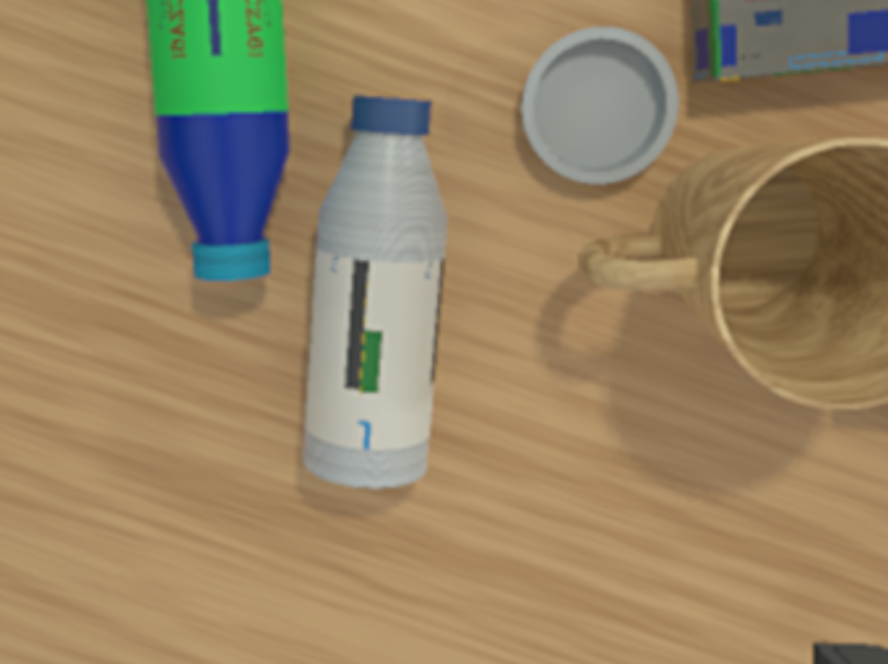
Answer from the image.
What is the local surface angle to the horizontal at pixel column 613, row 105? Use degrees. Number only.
0

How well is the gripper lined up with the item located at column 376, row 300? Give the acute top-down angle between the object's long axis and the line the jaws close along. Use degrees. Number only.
86

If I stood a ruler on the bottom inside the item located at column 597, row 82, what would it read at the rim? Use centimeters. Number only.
1.2

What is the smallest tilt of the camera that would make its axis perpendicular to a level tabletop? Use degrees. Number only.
13

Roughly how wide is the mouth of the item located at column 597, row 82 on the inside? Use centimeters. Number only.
5.1

